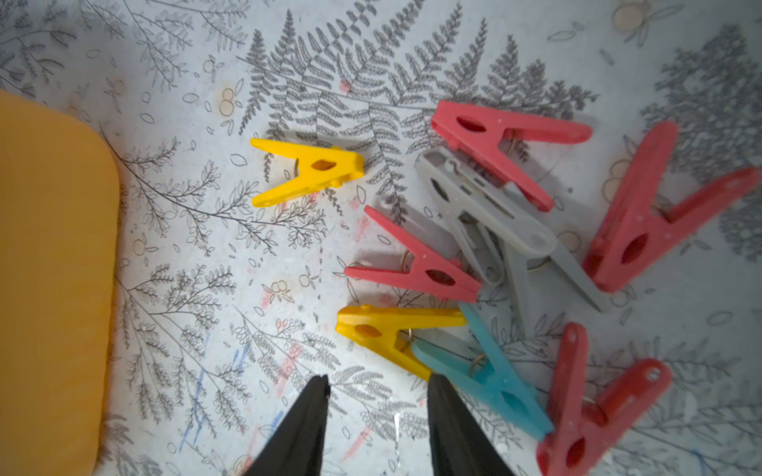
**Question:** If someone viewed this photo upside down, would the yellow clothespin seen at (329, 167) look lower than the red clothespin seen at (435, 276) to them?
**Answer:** Yes.

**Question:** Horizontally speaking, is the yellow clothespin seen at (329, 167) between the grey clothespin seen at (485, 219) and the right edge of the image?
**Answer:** No.

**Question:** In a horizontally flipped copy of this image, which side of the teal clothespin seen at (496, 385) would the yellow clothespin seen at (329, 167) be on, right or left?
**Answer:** Right.

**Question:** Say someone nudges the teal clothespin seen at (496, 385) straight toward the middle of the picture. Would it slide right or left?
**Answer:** Left.

